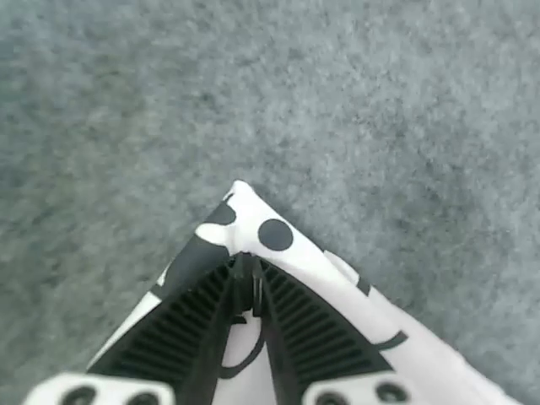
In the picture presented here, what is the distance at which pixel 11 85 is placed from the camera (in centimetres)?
10.9

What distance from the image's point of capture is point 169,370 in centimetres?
8.2

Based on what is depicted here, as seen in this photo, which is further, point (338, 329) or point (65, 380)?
point (338, 329)

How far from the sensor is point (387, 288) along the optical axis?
13.1 cm

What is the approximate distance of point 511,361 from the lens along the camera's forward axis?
0.14m

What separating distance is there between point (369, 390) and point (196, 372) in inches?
1.44

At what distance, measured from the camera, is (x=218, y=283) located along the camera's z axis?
10.8 cm

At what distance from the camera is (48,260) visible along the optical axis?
110 millimetres

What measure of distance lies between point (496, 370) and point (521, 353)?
12mm

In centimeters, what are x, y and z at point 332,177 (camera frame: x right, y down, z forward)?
(1.8, -0.9, 12.8)

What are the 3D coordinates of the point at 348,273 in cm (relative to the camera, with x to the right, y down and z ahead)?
(2.3, 2.3, 12.3)

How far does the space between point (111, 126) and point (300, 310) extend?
7.7 centimetres

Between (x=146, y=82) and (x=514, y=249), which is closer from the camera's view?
(x=146, y=82)

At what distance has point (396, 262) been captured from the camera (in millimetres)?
132

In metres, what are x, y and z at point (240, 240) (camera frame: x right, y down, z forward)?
(-0.012, 0.011, 0.117)

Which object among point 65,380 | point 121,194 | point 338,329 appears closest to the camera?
point 65,380

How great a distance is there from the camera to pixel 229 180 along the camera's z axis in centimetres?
12.1

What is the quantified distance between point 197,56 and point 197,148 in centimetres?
2.9

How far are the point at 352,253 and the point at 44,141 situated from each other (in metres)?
0.10

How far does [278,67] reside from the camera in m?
0.12

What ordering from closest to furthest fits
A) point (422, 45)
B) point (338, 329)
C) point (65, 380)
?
point (65, 380), point (338, 329), point (422, 45)

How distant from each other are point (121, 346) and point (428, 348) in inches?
3.56
